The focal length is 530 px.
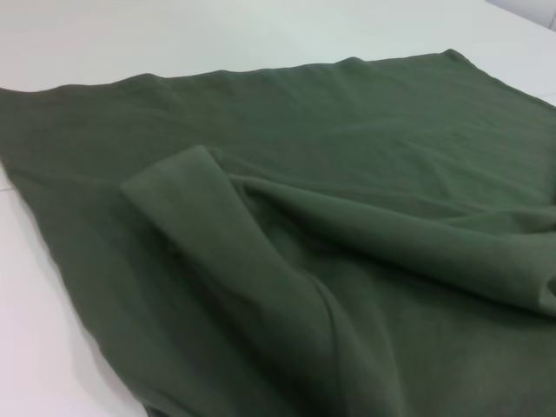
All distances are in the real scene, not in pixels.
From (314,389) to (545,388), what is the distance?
0.111 m

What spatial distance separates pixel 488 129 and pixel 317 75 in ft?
0.558

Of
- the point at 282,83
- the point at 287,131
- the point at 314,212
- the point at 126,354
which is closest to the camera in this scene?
the point at 126,354

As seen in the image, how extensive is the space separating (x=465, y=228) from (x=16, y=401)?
0.273 meters

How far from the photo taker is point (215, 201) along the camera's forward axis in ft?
1.033

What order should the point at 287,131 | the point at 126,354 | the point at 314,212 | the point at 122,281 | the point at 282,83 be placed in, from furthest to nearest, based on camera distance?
the point at 282,83 > the point at 287,131 > the point at 314,212 > the point at 122,281 > the point at 126,354

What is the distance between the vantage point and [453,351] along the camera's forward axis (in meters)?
0.258

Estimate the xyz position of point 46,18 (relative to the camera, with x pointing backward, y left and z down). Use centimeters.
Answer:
(-53.4, 22.6, -19.4)

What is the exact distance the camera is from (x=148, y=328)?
24.3cm

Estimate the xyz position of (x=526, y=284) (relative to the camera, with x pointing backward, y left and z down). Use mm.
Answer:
(-302, -143, 41)

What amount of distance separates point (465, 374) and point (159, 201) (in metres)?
0.188

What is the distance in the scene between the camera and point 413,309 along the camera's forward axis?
0.915ft

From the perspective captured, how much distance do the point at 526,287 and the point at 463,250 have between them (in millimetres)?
39

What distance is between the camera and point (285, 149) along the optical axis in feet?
1.307

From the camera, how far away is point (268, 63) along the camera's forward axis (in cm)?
53.6

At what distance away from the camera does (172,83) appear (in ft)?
1.511

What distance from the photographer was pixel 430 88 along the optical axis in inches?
21.71

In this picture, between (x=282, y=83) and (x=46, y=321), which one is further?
(x=282, y=83)

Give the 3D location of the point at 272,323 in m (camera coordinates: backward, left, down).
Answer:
(-0.251, 0.000, 0.053)

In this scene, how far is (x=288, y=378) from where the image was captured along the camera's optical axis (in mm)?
235

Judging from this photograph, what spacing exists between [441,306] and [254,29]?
0.439 metres

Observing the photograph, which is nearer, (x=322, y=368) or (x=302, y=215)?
(x=322, y=368)

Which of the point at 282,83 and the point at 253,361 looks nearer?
the point at 253,361
